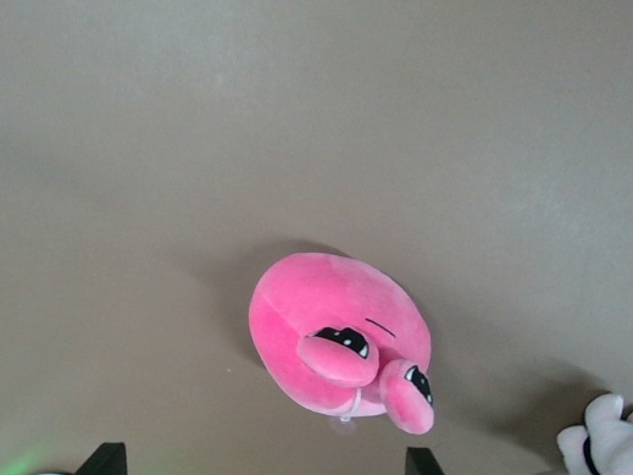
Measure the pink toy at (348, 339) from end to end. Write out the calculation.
True size ≈ 18.1 cm
Opposite edges: (249, 321), (429, 354)
Size in pixels = √((429 - 249)² + (354 - 321)²) = 183 px
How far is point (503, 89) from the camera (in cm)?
46.9
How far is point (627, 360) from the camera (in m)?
0.552
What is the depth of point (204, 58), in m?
0.469
